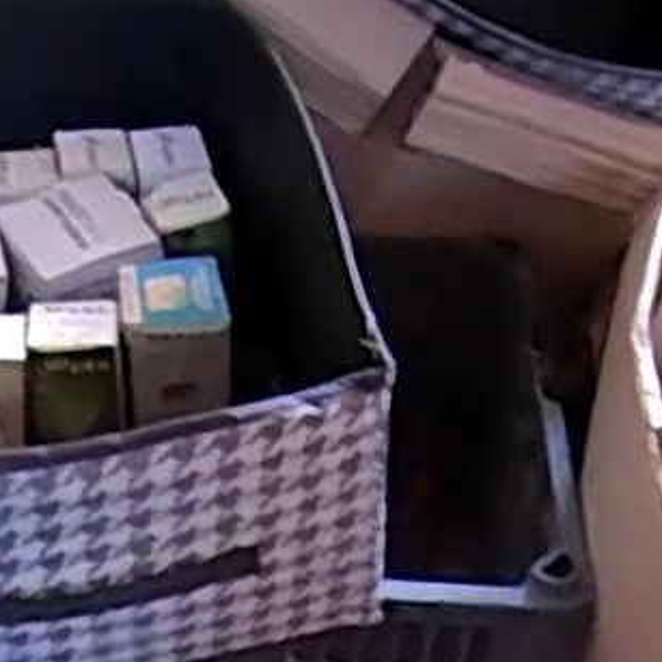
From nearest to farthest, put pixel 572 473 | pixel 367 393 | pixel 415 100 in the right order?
pixel 367 393 < pixel 572 473 < pixel 415 100

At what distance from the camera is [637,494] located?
29.23 inches

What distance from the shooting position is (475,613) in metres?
0.776

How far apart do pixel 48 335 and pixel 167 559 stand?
0.213 meters

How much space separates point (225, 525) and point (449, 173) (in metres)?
0.408

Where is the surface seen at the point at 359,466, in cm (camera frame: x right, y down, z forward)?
(1.3, 6.3, 65.7)

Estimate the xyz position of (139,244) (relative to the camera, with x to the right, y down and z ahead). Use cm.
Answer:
(-12.1, -5.5, 88.3)

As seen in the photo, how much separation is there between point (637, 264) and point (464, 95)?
173 mm

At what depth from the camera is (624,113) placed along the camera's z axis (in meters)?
0.996

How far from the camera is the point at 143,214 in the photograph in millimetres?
912

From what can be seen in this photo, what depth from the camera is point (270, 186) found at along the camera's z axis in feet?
2.961

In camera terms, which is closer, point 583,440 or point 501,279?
point 583,440

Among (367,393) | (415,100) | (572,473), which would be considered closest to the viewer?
(367,393)

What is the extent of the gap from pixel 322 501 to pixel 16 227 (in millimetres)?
363

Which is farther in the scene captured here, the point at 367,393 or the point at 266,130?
the point at 266,130

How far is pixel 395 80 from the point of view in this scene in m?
0.962

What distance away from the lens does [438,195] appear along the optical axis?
99.6cm

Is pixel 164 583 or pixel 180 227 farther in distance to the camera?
pixel 180 227

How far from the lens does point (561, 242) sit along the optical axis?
1019mm

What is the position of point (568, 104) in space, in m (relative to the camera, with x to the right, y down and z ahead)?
(0.162, -0.155, 0.965)

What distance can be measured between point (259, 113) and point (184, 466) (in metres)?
0.356

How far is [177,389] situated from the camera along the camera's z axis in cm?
86.2

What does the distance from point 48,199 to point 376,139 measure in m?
0.228
